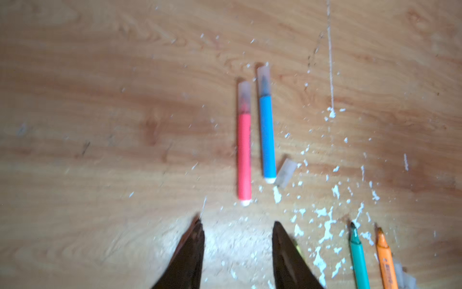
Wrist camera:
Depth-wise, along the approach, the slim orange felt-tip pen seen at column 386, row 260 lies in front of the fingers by 76 mm.
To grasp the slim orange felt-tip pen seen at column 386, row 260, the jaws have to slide right.
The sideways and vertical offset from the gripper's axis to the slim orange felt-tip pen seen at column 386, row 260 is 229 mm right and 174 mm down.
